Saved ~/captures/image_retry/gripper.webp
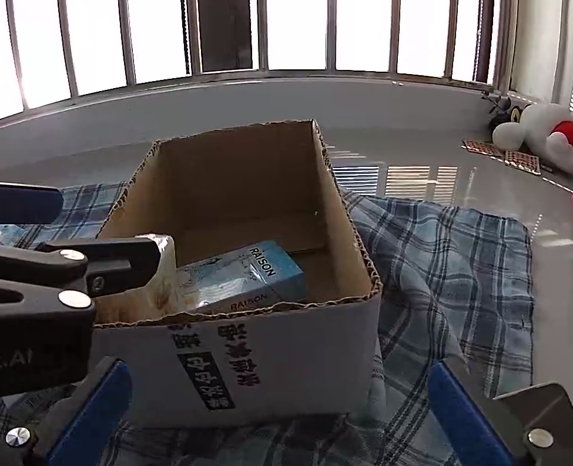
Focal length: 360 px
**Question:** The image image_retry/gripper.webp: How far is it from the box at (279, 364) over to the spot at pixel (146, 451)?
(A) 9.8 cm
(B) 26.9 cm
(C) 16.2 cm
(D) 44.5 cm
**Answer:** (A)

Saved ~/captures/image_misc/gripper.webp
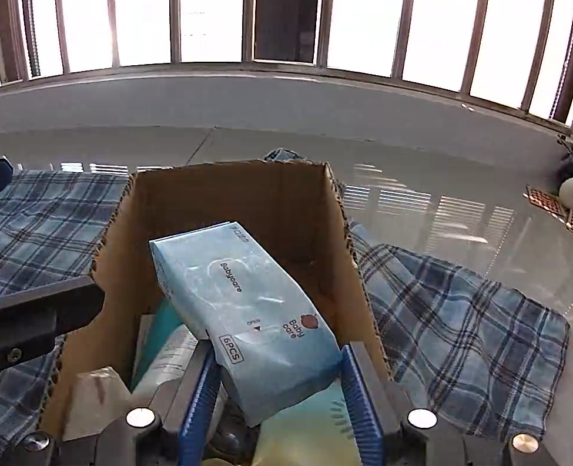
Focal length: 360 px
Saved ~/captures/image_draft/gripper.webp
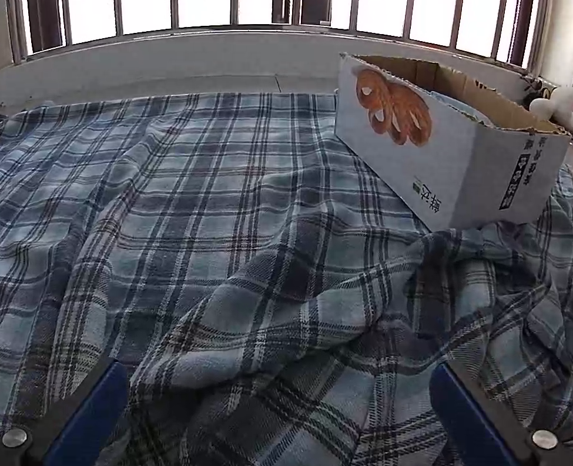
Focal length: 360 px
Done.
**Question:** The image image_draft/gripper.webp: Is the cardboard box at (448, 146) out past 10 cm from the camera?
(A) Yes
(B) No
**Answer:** (A)

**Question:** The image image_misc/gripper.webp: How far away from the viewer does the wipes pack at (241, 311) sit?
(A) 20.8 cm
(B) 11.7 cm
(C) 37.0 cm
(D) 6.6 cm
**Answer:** (B)

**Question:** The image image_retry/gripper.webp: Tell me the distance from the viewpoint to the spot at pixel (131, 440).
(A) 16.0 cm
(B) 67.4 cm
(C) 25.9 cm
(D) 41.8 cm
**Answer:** (A)

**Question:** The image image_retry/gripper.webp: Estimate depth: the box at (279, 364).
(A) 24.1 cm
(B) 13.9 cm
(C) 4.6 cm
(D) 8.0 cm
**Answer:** (B)

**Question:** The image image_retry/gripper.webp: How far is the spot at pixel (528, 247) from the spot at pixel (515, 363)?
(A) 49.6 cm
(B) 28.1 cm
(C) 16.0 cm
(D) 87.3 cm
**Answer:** (C)

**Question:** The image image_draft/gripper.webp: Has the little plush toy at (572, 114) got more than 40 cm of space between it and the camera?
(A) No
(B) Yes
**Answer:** (B)

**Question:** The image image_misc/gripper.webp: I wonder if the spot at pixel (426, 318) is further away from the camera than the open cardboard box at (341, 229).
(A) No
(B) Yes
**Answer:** (B)

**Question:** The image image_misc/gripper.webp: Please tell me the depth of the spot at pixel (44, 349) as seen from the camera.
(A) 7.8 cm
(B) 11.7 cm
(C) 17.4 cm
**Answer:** (A)

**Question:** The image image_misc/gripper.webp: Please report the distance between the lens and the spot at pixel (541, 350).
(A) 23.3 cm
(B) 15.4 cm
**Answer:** (A)

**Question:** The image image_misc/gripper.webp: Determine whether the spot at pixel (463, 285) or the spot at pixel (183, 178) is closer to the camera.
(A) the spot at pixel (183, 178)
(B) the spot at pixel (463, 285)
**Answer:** (A)

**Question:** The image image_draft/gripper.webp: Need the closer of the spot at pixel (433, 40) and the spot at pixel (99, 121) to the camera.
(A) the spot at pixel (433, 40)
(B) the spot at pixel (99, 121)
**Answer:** (B)

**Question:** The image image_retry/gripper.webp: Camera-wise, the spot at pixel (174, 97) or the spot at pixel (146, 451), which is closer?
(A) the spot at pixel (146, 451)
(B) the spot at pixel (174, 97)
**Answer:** (A)

